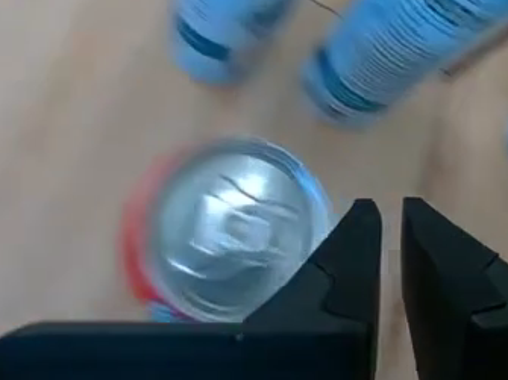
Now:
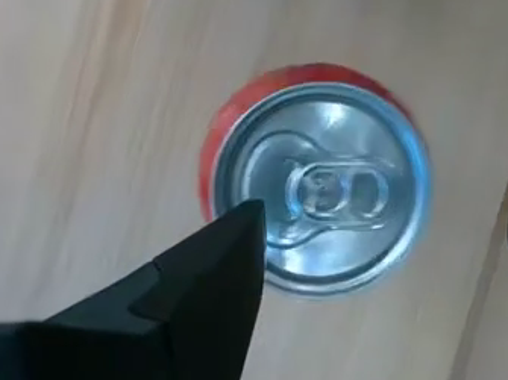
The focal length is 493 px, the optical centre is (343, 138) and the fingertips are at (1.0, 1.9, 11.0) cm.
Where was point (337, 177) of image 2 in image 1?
[257, 216]
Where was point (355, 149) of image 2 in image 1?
[273, 197]
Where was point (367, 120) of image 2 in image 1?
[283, 176]
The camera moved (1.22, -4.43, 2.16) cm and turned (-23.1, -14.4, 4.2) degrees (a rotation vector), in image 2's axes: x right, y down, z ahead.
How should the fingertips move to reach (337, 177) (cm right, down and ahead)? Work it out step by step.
In image 1: (257, 216)
Lens distortion: small
Without the rotation = (257, 216) rotated by (23.1, 14.4, -4.2) degrees = (382, 15)
Parallax in y = 15 - 177 = -162 px
Pixels from centre = 15 - 138 = -123 px
Depth = (focal length · move down - pixels from centre · move ahead) / parallax = (493 · (-4.43) - (-123) · 2.16) / (-162) = (-2183.99 - (-265.68)) / (-162) = -1918.31 / (-162) = 11.8 cm
Right of the camera = (x - centre x) · depth / focal length = (337 - 343) · 11.8 / 493 = -0.1 cm
Down from the camera = (y - centre y) · depth / focal length = (177 - 138) · 11.8 / 493 = 0.9 cm
From the fingertips = (right, down, depth) - fingertips = (-0.1, 0.9, 11.8) - (1.0, 1.9, 11.0) = (-1.1, -1.0, 0.8) cm
Between the fingers? maybe
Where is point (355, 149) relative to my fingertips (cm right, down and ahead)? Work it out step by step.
In image 1: (273, 197)
Lens distortion: small
Without the rotation = (273, 197) rotated by (23.1, 14.4, -4.2) degrees = (396, -6)
Parallax in y = -6 - 149 = -155 px
Pixels from centre = -6 - 138 = -144 px
Depth = (focal length · move down - pixels from centre · move ahead) / parallax = (493 · (-4.43) - (-144) · 2.16) / (-155) = (-2183.99 - (-311.04)) / (-155) = -1872.95 / (-155) = 12.1 cm
Right of the camera = (x - centre x) · depth / focal length = (355 - 343) · 12.1 / 493 = 0.3 cm
Down from the camera = (y - centre y) · depth / focal length = (149 - 138) · 12.1 / 493 = 0.3 cm
From the fingertips = (right, down, depth) - fingertips = (0.3, 0.3, 12.1) - (1.0, 1.9, 11.0) = (-0.7, -1.6, 1.1) cm
Between the fingers? no
